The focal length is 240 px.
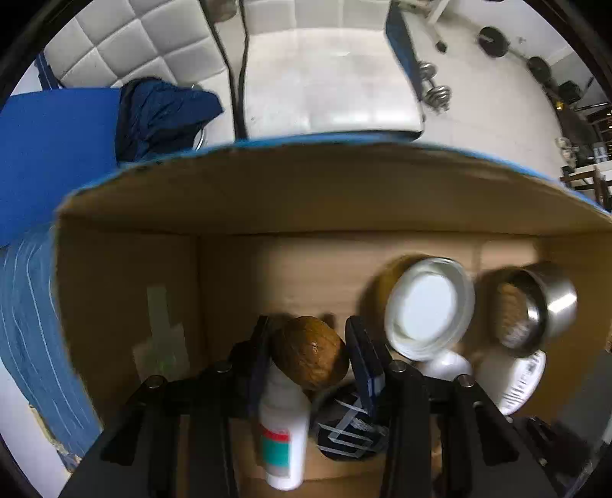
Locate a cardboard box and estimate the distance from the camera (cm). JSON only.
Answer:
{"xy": [268, 199], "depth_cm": 6.4}

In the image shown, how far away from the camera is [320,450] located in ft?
0.377

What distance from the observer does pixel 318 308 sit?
0.458 feet

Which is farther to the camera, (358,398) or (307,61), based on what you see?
(307,61)

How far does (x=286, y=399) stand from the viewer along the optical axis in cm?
11.5

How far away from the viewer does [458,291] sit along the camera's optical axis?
0.122 metres

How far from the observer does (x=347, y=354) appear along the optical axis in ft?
0.332

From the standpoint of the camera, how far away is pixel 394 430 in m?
0.048

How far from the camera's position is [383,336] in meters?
0.142

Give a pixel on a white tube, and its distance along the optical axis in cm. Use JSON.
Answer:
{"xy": [285, 429], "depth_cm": 11.3}

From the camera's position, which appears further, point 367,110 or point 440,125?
point 440,125

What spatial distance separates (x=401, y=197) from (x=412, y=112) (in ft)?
1.759

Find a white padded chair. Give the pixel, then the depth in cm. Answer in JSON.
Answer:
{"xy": [325, 77], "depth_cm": 42.1}

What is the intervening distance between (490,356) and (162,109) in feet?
2.110

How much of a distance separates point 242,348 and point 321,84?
545 millimetres

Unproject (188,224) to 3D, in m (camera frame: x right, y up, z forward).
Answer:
(-0.048, 0.014, 0.086)

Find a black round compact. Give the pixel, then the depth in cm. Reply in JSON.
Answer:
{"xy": [346, 429], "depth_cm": 11.6}

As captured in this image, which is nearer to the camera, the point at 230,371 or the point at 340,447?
the point at 230,371

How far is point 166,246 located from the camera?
3.82 inches

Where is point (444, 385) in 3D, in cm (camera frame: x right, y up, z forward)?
(4.9, -4.5, 6.5)

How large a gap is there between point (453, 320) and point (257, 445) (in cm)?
17.8
